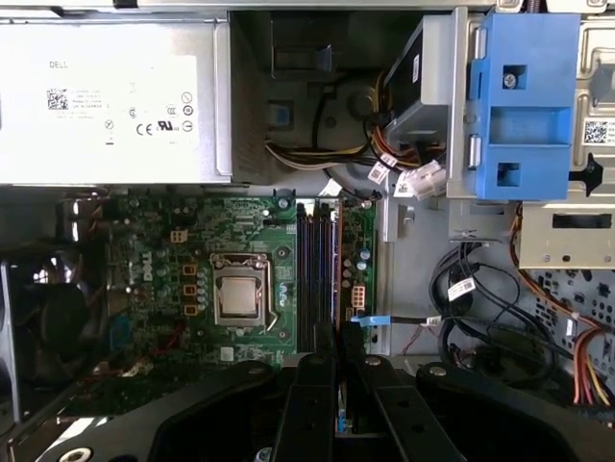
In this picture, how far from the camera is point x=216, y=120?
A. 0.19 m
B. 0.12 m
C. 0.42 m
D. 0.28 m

A

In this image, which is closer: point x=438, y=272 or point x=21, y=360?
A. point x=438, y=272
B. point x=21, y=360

B

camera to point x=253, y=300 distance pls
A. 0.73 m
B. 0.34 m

B

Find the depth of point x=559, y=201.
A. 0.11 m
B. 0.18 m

B

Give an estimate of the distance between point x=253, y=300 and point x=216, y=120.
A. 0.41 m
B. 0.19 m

B

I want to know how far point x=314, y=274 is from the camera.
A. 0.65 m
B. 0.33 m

B

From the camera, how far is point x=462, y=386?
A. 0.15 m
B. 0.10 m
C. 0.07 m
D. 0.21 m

B

